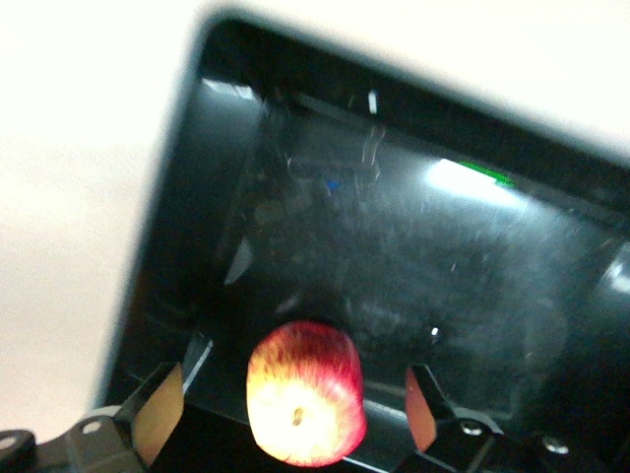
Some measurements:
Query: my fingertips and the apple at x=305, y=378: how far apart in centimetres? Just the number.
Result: 2.1
